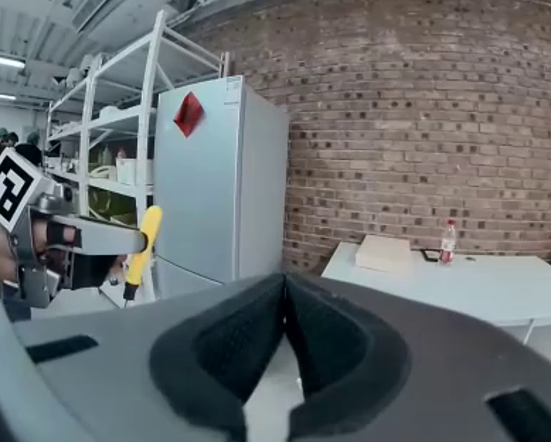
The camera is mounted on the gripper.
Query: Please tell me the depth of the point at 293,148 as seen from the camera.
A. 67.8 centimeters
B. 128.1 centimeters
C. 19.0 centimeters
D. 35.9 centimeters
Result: B
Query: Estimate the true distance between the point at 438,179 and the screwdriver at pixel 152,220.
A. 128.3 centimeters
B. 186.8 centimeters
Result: A
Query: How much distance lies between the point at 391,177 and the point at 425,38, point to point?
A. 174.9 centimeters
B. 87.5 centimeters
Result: B
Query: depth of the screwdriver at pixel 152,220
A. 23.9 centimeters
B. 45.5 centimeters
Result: A
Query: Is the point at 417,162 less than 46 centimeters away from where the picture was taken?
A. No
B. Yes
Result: A
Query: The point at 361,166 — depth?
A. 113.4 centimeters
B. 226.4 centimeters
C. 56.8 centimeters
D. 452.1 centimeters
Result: A
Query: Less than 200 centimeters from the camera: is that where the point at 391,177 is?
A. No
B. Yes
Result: B
